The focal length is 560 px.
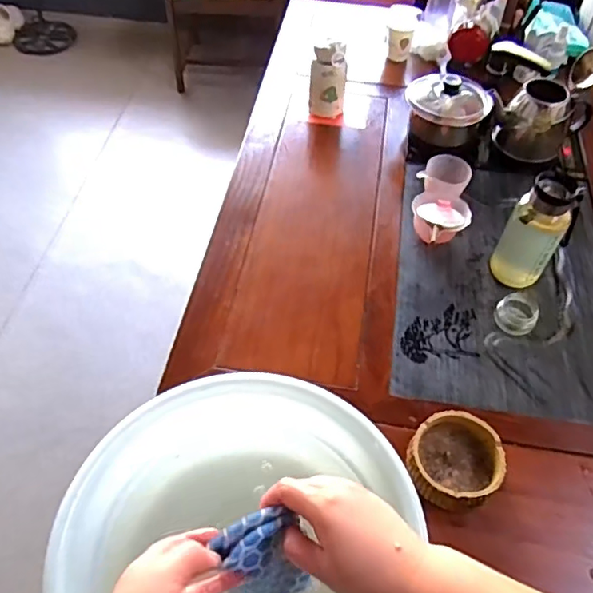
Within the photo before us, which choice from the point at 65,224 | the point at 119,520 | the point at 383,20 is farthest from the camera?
the point at 65,224

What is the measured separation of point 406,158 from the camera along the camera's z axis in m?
1.130

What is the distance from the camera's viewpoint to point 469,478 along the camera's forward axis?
73.8cm

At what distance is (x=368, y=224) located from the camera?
101.7 cm

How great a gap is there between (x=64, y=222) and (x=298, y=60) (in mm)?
1081

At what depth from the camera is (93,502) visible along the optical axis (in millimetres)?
590

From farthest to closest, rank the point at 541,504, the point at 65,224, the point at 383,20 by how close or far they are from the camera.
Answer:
1. the point at 65,224
2. the point at 383,20
3. the point at 541,504

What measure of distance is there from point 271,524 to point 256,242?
60.7 centimetres

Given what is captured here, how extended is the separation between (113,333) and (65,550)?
1.199m

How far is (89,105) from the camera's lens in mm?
2327

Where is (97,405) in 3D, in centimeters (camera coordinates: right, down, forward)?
(-55.3, 30.3, 154.4)

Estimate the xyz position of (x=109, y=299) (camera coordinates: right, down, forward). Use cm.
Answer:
(-59.1, 0.9, 176.6)

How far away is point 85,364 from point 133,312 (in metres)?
0.212

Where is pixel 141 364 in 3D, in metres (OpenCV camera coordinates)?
(-0.452, 0.199, 1.618)

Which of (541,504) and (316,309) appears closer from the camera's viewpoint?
(541,504)

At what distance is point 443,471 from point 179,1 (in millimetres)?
2055

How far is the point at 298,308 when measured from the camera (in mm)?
909

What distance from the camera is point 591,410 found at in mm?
809

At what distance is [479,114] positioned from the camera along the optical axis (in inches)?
42.57

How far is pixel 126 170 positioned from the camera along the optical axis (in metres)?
2.124

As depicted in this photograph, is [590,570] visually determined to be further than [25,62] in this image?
No

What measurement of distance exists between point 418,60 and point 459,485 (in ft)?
3.256

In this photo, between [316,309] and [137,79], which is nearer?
[316,309]
